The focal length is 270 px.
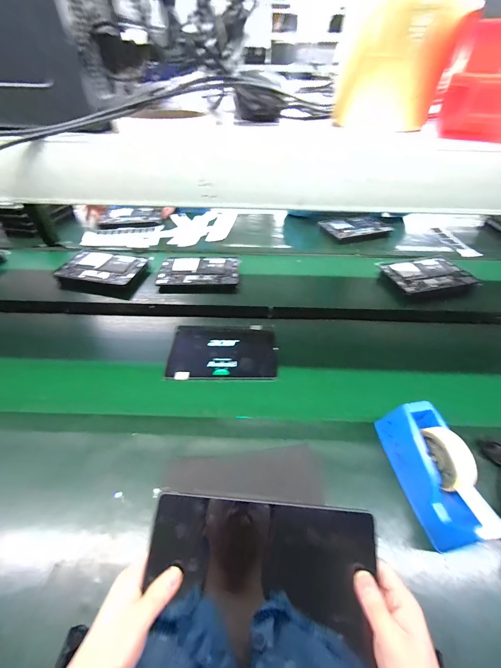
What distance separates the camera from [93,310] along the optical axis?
2.412ft

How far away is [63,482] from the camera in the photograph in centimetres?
46.4

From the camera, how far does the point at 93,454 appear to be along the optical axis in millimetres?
485

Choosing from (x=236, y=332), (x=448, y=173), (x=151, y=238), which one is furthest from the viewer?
(x=151, y=238)

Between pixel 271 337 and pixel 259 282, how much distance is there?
29.5 centimetres

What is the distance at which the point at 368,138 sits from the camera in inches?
10.33

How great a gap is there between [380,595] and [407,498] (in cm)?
20.0

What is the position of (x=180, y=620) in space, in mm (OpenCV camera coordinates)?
(-108, 441, 416)

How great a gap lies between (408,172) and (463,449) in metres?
0.379

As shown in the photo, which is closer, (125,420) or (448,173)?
(448,173)

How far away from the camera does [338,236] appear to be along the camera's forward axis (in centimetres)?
106.8

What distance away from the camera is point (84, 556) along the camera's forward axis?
1.302ft

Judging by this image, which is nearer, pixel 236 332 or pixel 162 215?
pixel 236 332

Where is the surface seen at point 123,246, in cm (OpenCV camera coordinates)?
(-49.7, -34.2, 105.8)

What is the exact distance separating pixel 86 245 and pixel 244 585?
1138mm

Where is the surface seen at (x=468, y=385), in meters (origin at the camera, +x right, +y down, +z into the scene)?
(0.482, 0.113, 0.596)

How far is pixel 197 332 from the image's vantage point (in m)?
0.689

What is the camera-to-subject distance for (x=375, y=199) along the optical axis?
0.276m

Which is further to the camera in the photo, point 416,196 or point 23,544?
point 23,544

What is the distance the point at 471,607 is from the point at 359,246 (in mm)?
1040

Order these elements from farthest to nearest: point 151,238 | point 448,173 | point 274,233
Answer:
point 274,233
point 151,238
point 448,173

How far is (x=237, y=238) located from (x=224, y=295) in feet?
1.047

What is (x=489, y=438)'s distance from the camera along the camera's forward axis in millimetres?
495
